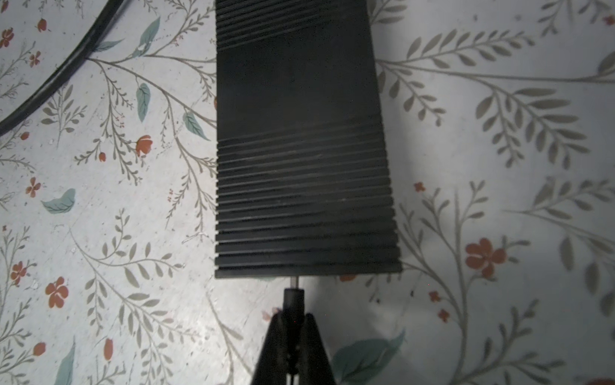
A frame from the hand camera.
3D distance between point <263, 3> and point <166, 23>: 8.6 cm
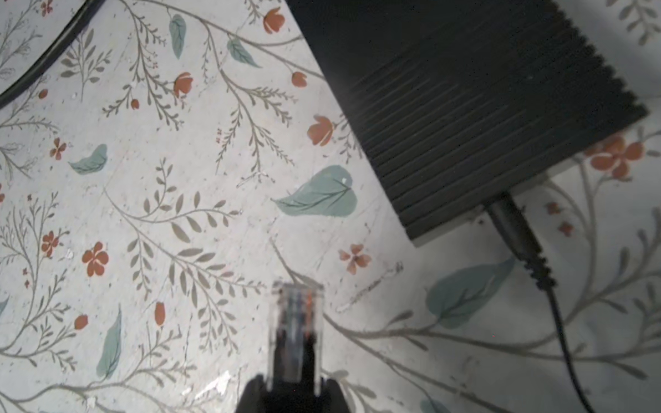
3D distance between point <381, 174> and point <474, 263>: 4.5 cm
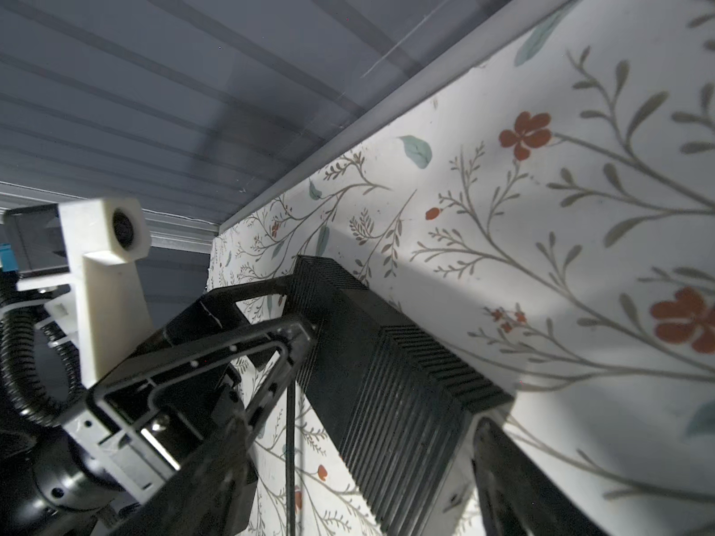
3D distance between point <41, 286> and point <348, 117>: 21.6 cm
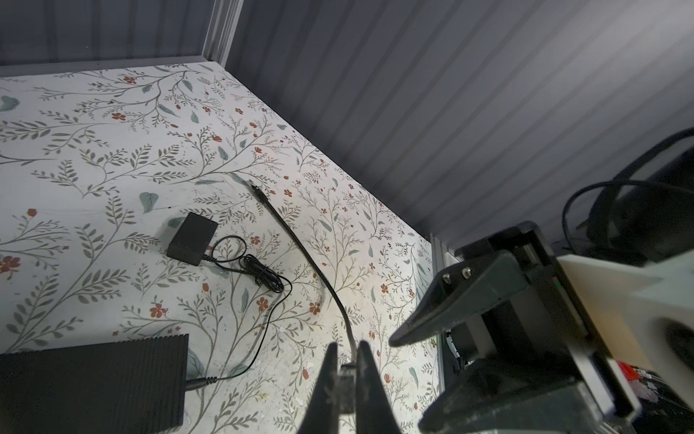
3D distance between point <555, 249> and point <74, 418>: 34.1 cm
